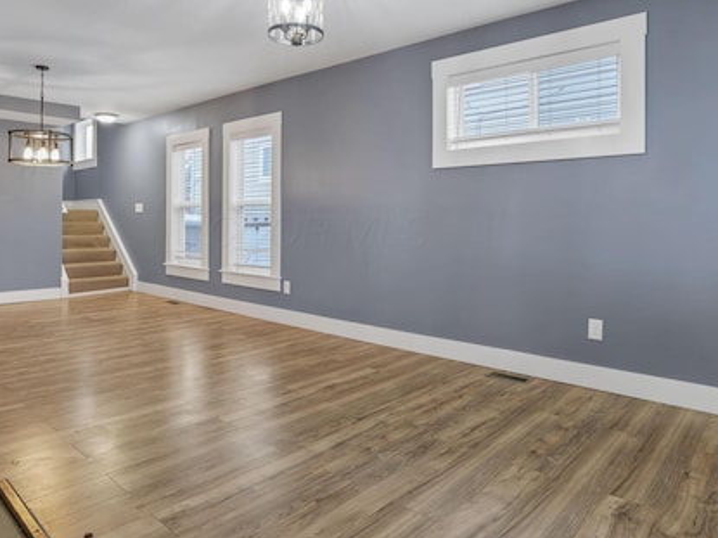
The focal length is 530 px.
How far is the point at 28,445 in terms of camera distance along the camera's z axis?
2.43 m

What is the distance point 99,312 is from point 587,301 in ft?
15.8

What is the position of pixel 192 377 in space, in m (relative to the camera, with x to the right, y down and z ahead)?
(-1.11, 0.72, 3.51)

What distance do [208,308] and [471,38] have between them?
13.1 feet

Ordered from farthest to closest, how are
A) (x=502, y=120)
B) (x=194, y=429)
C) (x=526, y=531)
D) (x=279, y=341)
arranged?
(x=279, y=341)
(x=502, y=120)
(x=194, y=429)
(x=526, y=531)

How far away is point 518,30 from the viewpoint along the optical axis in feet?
12.2

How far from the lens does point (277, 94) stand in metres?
5.30

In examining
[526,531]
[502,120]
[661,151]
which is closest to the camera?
[526,531]

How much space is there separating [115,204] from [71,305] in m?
2.13

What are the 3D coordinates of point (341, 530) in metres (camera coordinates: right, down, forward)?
(-0.07, 0.91, 1.93)

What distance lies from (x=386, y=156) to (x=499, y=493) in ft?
9.66

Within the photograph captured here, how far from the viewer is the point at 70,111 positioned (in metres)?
6.12

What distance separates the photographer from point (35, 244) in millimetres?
6264

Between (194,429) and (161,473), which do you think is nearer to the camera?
(161,473)

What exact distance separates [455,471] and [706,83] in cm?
255

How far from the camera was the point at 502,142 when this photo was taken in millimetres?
3858

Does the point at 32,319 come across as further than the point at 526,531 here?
Yes

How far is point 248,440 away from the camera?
2591 mm

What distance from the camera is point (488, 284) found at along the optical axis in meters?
3.98

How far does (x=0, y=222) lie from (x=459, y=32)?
551 centimetres

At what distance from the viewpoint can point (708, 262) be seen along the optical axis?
3.15 meters

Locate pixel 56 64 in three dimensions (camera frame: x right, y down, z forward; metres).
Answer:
(-2.77, -1.86, 4.53)

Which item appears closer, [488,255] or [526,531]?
[526,531]
